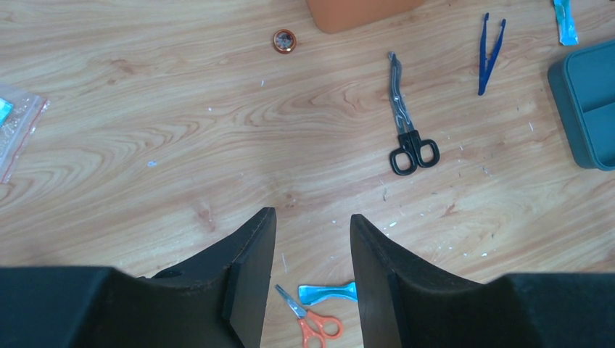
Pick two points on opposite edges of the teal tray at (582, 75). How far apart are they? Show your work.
Physical span: about 15.4 cm
Opposite edges: (581, 49), (581, 167)
Span in pixels = 167 - 49 = 118 px
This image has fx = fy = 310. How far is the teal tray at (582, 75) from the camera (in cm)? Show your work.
Depth = focal length * physical span / span in pixels = 310 * 15.4 / 118 = 40.5 cm
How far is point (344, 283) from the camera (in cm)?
35.3
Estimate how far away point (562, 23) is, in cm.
41.1
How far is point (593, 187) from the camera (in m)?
0.41
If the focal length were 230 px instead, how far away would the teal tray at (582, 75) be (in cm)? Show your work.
Depth = focal length * physical span / span in pixels = 230 * 15.4 / 118 = 30.0 cm
